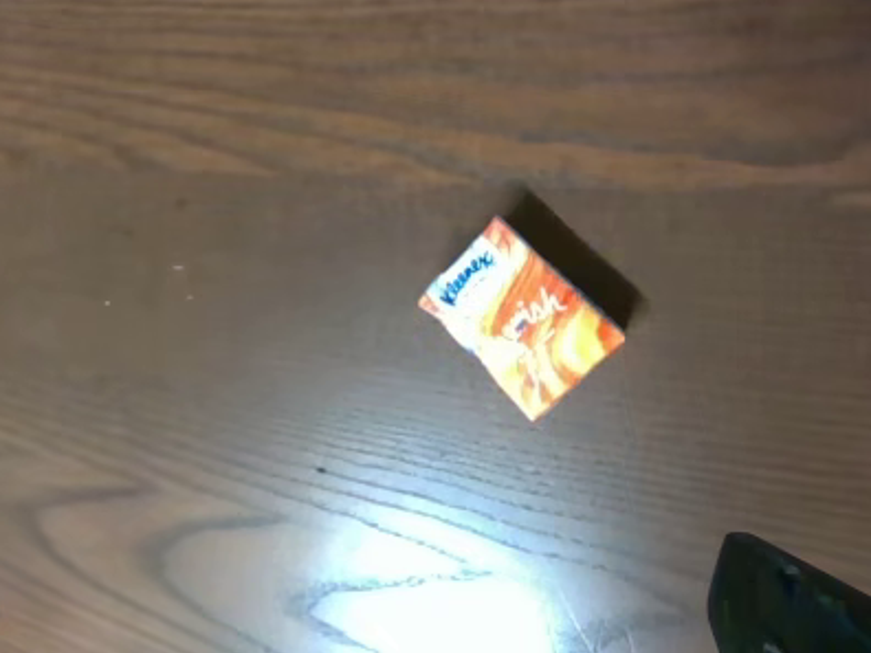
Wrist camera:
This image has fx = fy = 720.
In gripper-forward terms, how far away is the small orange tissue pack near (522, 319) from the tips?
It's 199 mm.
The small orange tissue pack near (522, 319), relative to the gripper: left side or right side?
Looks like right.
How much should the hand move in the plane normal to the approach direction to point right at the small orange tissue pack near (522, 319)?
The gripper should go 75 mm right and 42 mm down.
